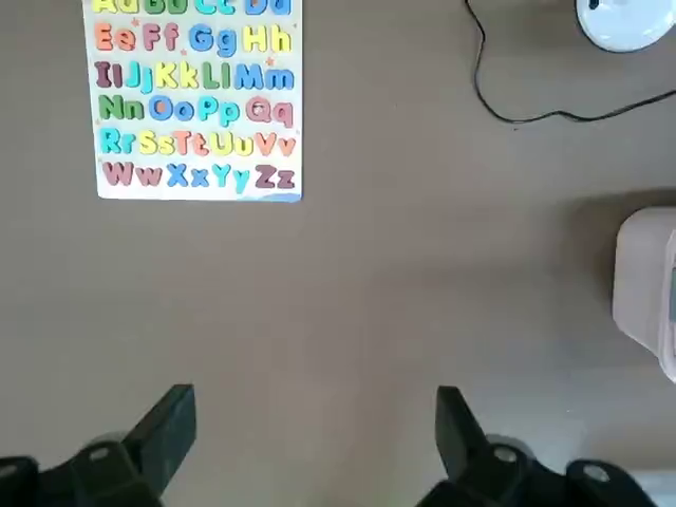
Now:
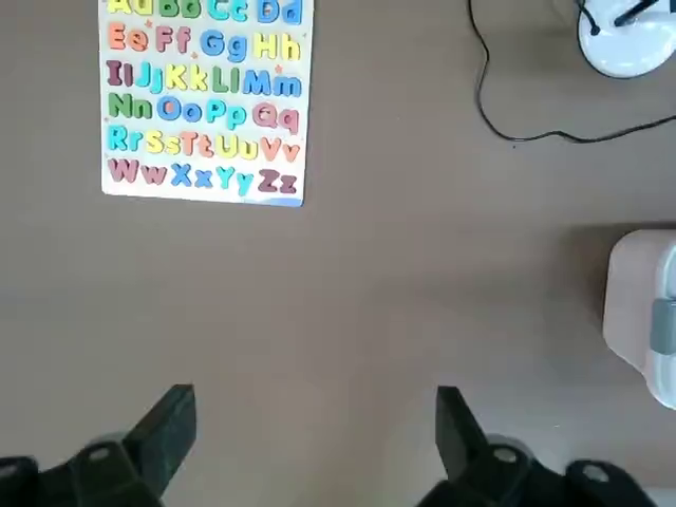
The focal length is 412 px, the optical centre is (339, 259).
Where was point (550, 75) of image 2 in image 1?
[549, 53]
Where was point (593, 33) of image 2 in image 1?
[591, 6]
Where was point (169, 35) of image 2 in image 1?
[156, 32]
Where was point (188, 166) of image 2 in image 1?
[183, 165]
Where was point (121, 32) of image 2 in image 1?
[108, 32]
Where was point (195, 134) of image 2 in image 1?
[189, 133]
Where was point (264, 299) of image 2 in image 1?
[267, 297]
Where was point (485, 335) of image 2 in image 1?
[493, 322]
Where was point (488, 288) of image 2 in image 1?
[494, 275]
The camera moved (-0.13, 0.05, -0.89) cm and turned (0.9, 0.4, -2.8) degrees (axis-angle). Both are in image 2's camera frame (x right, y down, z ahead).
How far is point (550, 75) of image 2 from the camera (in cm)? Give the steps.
In image 1: (549, 53)
Lens distortion: small
Corrected for the turn = (549, 53) rotated by (-0.9, -0.4, 2.8) degrees = (553, 72)
Shift in x = 553 - 550 = 3 px, too small to triangulate
Estimated depth ≈ 57.0 cm
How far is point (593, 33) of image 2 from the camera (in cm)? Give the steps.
In image 1: (591, 6)
Lens distortion: small
Corrected for the turn = (591, 6) rotated by (-0.9, -0.4, 2.8) degrees = (596, 28)
Shift in y = 28 - 33 = -5 px, too small to triangulate
Estimated depth ≈ 55.1 cm
